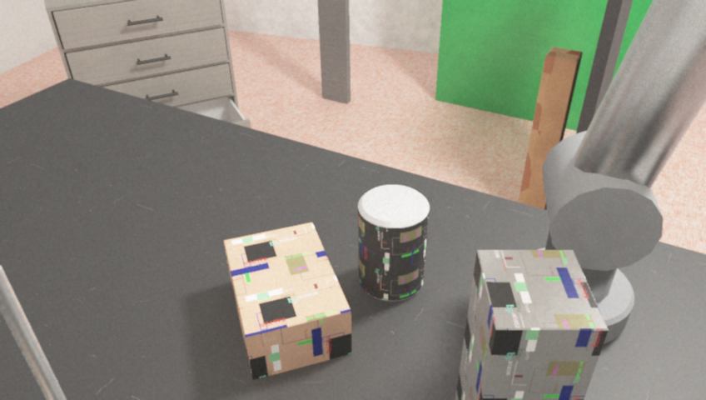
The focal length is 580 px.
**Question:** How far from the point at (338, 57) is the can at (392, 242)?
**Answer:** 7ft

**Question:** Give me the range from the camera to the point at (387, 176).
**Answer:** 3ft

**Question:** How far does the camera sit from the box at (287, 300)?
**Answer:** 2ft

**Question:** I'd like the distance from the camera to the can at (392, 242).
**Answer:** 2ft

